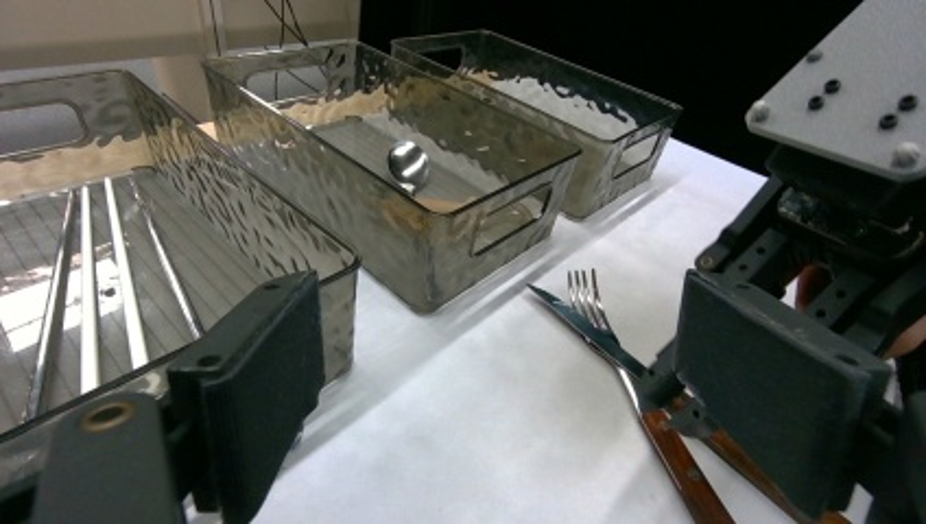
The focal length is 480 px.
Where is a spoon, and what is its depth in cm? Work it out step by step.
Location: (409, 169)
Endpoints: (391, 147), (425, 181)
Apparent size = √((425 − 391)² + (181 − 147)²) = 48 px
Real size ≈ 4.0 cm
Distance from the camera = focal length × real size ÷ apparent size = 480 × 4.0 ÷ 48 = 40.0 cm
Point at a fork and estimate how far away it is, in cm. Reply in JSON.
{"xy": [699, 496], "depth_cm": 21.9}
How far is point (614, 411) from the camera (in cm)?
26.1
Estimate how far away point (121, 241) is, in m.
0.30
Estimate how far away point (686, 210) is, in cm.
45.6
